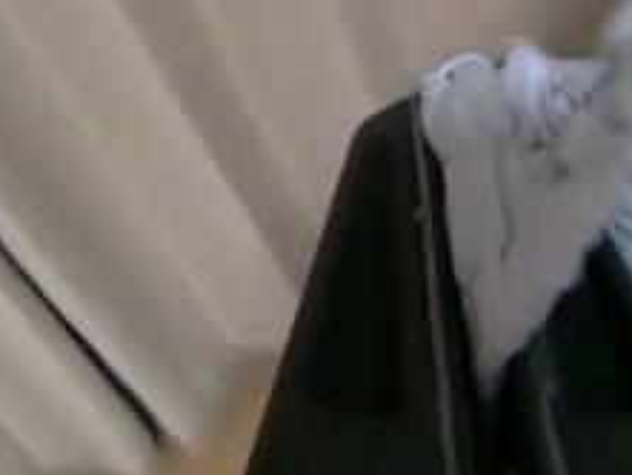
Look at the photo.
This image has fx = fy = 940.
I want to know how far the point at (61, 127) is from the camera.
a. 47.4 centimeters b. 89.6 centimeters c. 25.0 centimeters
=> b. 89.6 centimeters
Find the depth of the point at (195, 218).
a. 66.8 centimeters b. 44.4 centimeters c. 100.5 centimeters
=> c. 100.5 centimeters
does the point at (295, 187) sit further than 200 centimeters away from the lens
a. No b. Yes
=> a. No
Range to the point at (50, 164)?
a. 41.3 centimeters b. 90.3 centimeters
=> b. 90.3 centimeters
